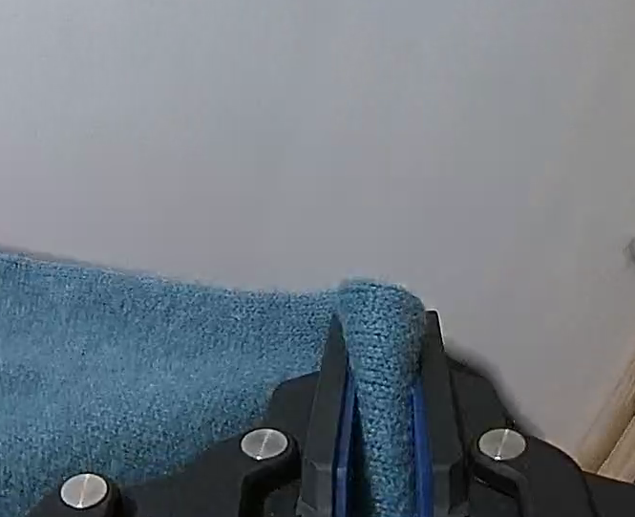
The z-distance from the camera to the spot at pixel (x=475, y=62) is 843 millimetres.
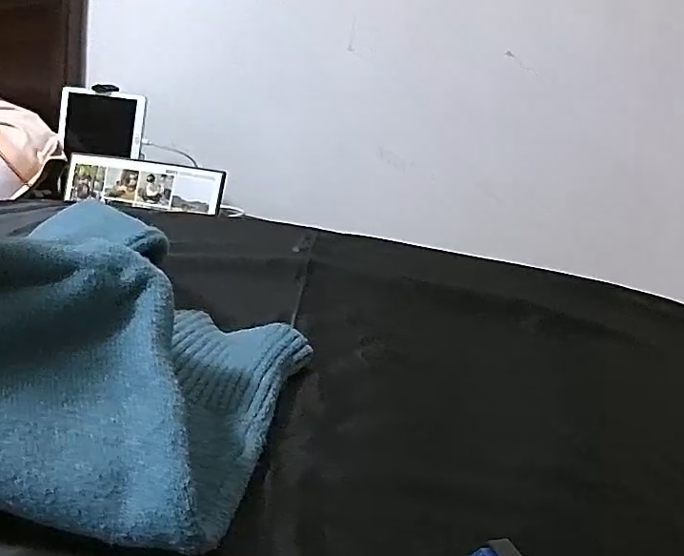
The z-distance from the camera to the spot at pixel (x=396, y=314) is 427 millimetres.
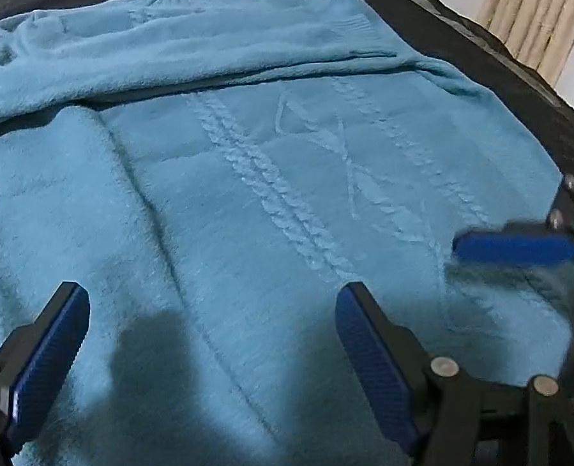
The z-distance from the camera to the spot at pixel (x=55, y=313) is 87 millimetres.
